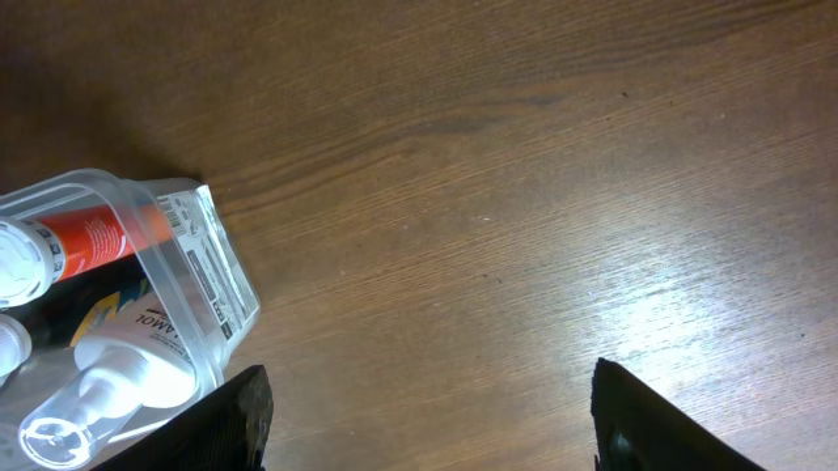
How far across, left or right, is the white cap at (24,247) from the jaws?
14.4 cm to the left
To grab the white bottle at (132,359), do I steer left or right?
left
What's the approach-axis offset to the white cap at (24,247) from the fingertips?
6.6 cm
Along the approach direction, how far must the gripper still advance to reach the white bottle at (132,359)?
9.0 cm
How far up or down in the gripper frame must the TCP shift to be aligned with the white cap at (24,247)?
0.2 cm up
